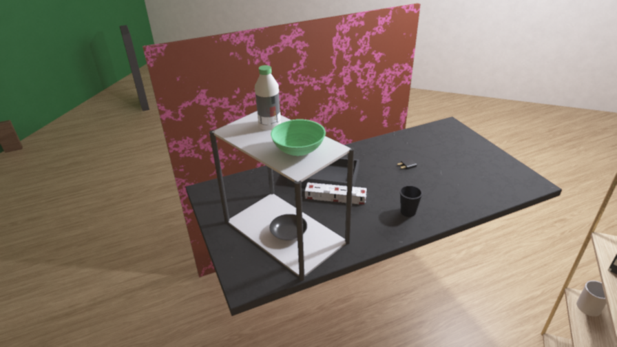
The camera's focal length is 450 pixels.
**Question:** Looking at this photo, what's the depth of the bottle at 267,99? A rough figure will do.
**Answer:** 1.1 m

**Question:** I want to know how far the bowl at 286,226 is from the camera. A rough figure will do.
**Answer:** 1.3 m

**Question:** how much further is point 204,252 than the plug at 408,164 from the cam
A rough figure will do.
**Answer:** 0.6 m

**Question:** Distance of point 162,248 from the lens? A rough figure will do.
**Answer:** 2.4 m

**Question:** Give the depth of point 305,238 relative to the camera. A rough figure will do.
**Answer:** 1.3 m

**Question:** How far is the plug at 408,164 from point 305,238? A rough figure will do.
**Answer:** 0.5 m

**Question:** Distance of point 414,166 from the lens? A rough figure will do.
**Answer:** 1.6 m

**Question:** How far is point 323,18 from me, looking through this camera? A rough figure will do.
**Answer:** 1.7 m

